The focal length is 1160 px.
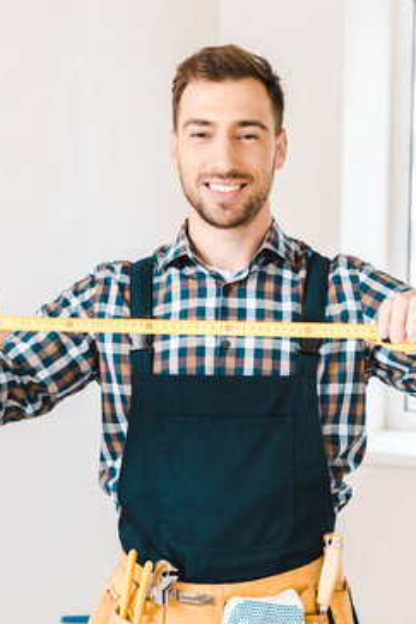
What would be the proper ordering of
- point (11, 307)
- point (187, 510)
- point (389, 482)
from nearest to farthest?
point (187, 510) → point (11, 307) → point (389, 482)

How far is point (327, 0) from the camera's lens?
3.31 m

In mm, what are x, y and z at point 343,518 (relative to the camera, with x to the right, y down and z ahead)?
(403, 613, 3420)

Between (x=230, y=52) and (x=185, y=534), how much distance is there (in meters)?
0.77

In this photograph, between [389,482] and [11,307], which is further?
[389,482]

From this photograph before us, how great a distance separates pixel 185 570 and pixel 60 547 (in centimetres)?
105

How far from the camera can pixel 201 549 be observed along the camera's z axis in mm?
1761

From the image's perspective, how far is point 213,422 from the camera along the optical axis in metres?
1.79

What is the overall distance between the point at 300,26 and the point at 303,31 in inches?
0.7

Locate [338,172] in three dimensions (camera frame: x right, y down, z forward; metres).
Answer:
(0.37, -0.40, 3.33)

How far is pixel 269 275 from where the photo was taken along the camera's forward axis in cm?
192

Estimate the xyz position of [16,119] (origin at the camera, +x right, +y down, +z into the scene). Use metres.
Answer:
(-0.42, -0.43, 2.61)

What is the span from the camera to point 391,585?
3.39 metres

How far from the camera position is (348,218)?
3.40 m

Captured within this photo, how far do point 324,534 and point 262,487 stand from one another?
0.16 meters

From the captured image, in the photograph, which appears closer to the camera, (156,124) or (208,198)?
(208,198)

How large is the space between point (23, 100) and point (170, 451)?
113cm

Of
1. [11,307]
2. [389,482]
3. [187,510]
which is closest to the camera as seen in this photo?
[187,510]

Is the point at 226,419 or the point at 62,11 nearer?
the point at 226,419

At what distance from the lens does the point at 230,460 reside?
1770mm

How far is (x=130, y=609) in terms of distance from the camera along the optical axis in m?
1.81

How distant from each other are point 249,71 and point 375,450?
1.74 meters

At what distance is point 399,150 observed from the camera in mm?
3677
